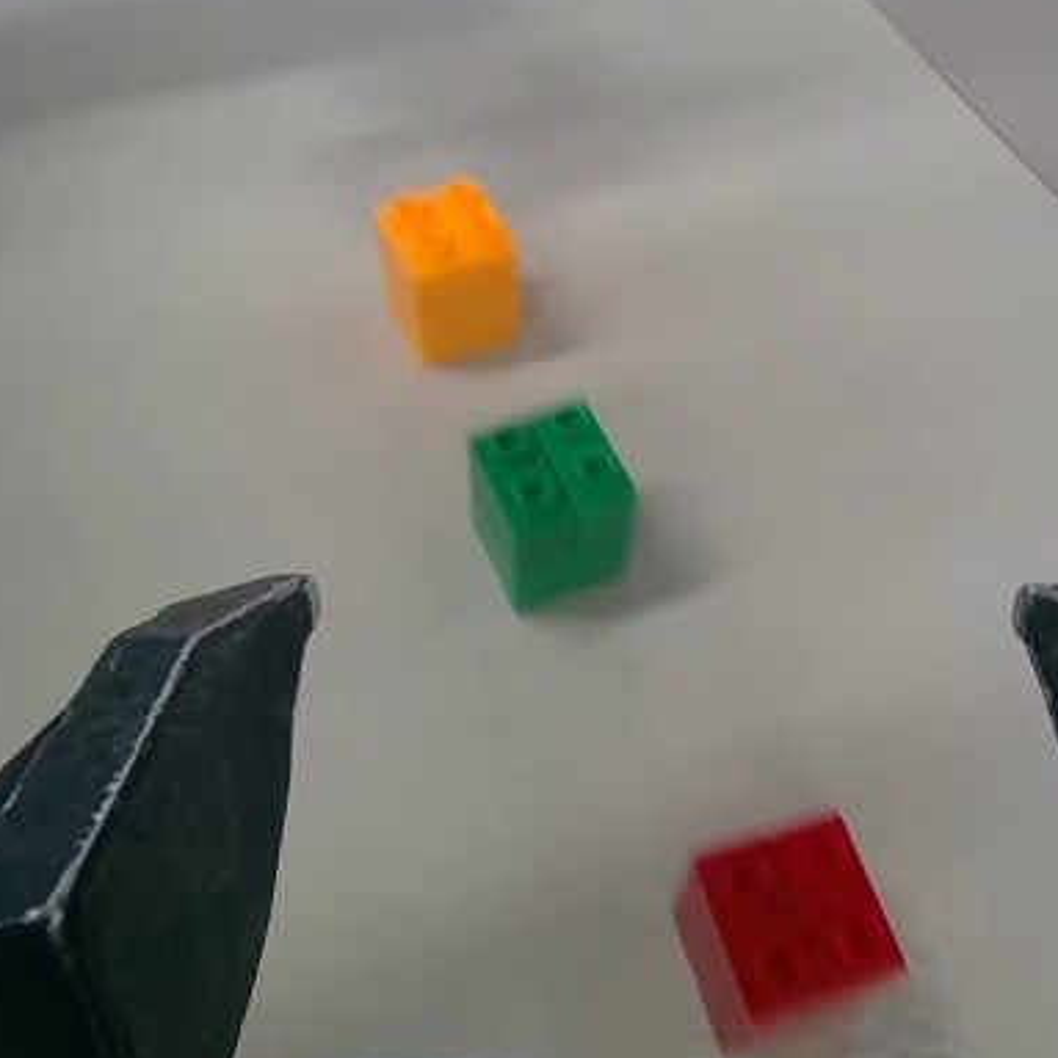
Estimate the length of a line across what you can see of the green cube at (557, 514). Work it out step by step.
Real span ~ 4.4 cm
Edges: (523, 417), (583, 586)
Apparent span = sqrt((583 - 523)**2 + (586 - 417)**2) = 179 px
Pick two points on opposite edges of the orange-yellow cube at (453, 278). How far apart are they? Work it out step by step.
Real span ~ 4.6 cm
Edges: (432, 191), (473, 354)
Apparent span = sqrt((473 - 432)**2 + (354 - 191)**2) = 168 px
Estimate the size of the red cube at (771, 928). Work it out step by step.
Real span ~ 3.9 cm
Edges: (691, 965), (872, 884)
Apparent span = sqrt((872 - 691)**2 + (965 - 884)**2) = 198 px
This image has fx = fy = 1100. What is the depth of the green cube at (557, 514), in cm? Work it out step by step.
Distance from the camera = focal length * real span / apparent span = 1100 * 4.4 / 179 = 27.0 cm
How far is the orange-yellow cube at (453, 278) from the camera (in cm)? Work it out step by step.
Distance from the camera = focal length * real span / apparent span = 1100 * 4.6 / 168 = 30.1 cm
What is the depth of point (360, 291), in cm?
32.3
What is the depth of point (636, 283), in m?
0.33
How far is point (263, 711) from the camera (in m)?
0.09
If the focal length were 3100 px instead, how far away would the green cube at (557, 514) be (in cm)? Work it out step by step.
Distance from the camera = focal length * real span / apparent span = 3100 * 4.4 / 179 = 76.2 cm
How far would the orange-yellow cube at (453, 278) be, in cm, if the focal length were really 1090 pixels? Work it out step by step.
Distance from the camera = focal length * real span / apparent span = 1090 * 4.6 / 168 = 29.8 cm
